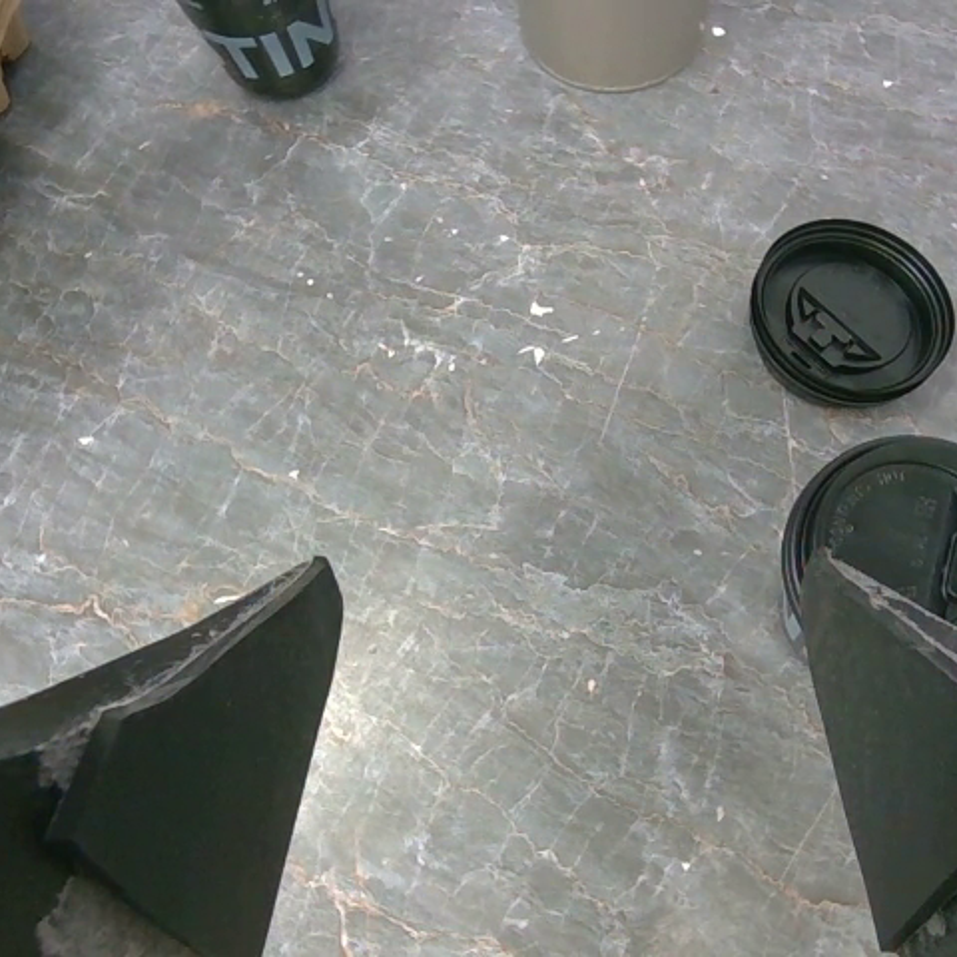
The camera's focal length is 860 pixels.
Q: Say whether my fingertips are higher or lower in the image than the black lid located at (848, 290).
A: lower
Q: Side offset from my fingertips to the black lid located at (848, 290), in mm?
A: 130mm to the right
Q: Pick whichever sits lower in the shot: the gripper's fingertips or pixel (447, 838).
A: pixel (447, 838)
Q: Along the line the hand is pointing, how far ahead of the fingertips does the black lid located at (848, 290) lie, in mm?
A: approximately 246mm
